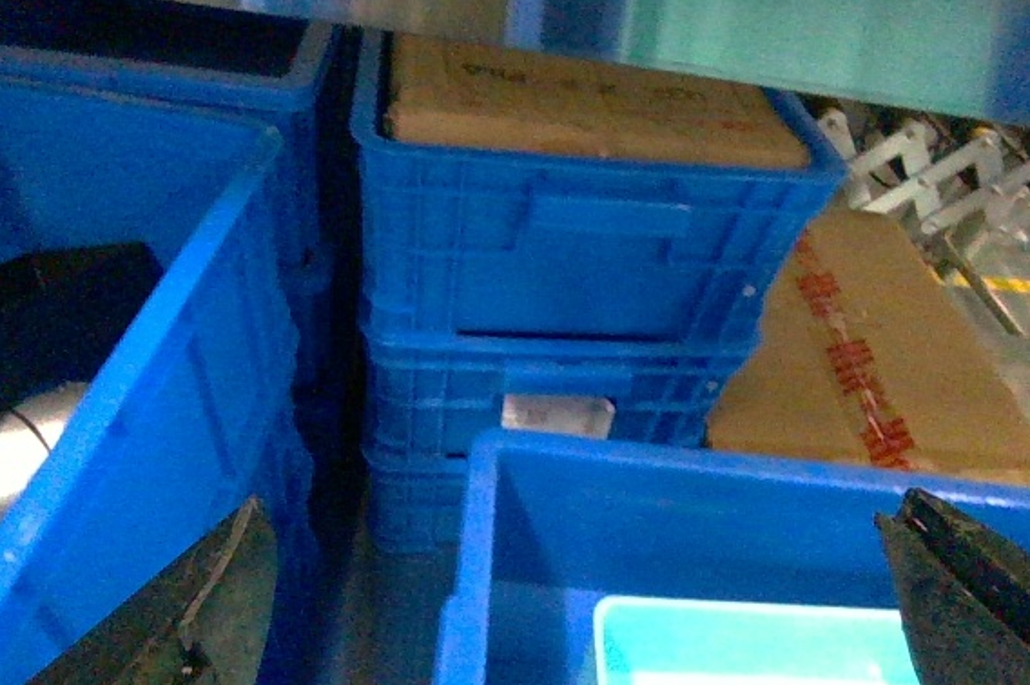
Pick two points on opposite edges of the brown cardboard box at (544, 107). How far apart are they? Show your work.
True size ≈ 29.6 cm
Edge pixels: (392, 86), (804, 145)
Size in pixels = √((804 - 392)² + (145 - 86)²) = 416 px
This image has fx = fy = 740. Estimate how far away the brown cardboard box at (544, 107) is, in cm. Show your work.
Depth = focal length · true size / size in pixels = 740 · 29.6 / 416 = 52.7 cm
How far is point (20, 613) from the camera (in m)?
0.24
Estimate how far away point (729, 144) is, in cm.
51.5
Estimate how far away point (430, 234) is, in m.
0.50
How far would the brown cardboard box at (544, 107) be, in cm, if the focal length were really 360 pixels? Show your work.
Depth = focal length · true size / size in pixels = 360 · 29.6 / 416 = 25.6 cm
